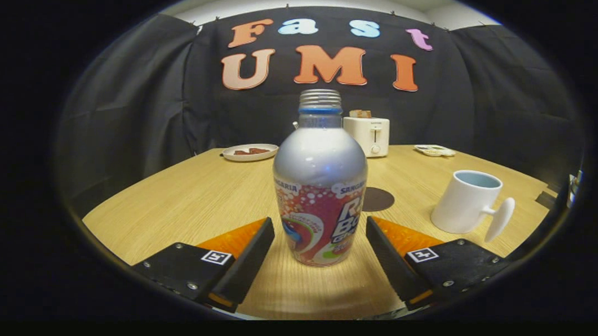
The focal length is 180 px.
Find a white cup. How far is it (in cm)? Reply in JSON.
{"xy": [462, 208], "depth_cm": 13.0}
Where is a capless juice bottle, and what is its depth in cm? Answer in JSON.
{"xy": [320, 158], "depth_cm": 9.8}
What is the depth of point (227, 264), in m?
0.068
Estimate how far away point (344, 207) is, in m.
0.107
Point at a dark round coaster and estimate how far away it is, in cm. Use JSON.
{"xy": [379, 199], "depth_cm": 24.8}
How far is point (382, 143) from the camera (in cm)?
47.5
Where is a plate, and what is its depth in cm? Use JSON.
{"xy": [265, 146], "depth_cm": 59.4}
